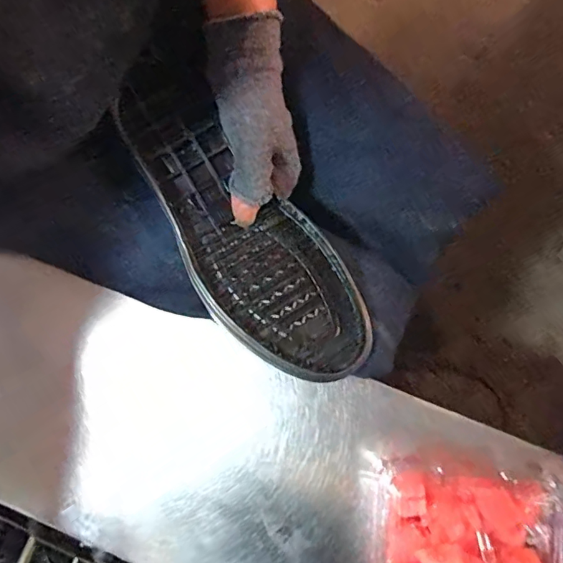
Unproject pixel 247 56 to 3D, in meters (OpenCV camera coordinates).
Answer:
(-0.027, -0.176, 0.373)

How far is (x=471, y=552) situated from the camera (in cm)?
35.6

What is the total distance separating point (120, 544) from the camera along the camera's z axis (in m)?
0.41

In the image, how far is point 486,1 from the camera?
1426 mm

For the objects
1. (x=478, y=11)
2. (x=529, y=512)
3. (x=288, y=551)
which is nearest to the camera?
(x=529, y=512)

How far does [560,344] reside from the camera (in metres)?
1.16

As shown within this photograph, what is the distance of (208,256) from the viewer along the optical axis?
39.7cm

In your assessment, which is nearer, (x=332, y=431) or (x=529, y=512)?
(x=529, y=512)

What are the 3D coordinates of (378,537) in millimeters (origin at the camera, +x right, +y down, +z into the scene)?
(81, 215, 400)

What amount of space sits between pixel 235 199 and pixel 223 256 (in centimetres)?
4.9

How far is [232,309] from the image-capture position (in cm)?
38.7

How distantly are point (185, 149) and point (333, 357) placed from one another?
213 millimetres

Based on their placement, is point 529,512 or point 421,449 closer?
point 529,512

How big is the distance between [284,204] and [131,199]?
12.6 centimetres

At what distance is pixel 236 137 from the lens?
0.37m

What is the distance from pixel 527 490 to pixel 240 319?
247 millimetres

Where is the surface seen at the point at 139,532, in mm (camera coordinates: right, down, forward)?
(-122, 215, 410)

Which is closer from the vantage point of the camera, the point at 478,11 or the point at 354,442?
the point at 354,442

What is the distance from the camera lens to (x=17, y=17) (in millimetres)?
270

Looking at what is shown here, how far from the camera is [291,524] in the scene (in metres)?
0.40

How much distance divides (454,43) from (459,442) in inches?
56.57

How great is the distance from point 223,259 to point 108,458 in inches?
12.58

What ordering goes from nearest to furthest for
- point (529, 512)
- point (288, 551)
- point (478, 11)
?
point (529, 512) → point (288, 551) → point (478, 11)
